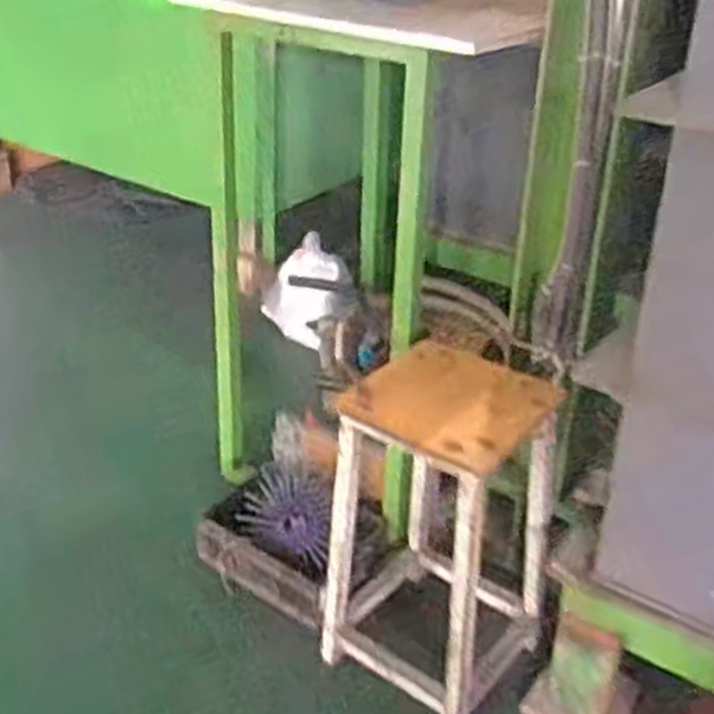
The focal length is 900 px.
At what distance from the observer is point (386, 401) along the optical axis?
61.34 inches

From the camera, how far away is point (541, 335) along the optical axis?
1.75 metres

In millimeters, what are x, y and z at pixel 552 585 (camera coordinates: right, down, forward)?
(365, 421, 1764)

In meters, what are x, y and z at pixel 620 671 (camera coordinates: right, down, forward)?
(0.463, 0.545, 1.671)

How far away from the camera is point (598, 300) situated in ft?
5.29

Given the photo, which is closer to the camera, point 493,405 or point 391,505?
point 493,405

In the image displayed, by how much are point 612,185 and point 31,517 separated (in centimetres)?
157.3

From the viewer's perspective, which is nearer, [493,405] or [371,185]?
[493,405]

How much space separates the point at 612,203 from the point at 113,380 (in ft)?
4.60

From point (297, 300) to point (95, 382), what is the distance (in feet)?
2.28

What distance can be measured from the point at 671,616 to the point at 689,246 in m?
0.67

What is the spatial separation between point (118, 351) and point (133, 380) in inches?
3.37

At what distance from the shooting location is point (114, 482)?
2.30 m

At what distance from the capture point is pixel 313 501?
79.11 inches

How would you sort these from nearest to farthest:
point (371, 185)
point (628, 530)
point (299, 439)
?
point (628, 530), point (299, 439), point (371, 185)

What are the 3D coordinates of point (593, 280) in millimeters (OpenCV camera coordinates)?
(422, -141, 1611)

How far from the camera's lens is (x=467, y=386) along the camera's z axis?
159.7cm

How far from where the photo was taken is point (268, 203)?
291.3 cm

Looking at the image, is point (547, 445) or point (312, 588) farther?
point (312, 588)

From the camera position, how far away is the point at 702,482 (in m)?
1.45

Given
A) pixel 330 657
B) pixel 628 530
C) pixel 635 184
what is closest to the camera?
pixel 635 184

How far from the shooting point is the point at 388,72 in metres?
2.28

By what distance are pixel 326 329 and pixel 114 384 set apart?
1.870 feet
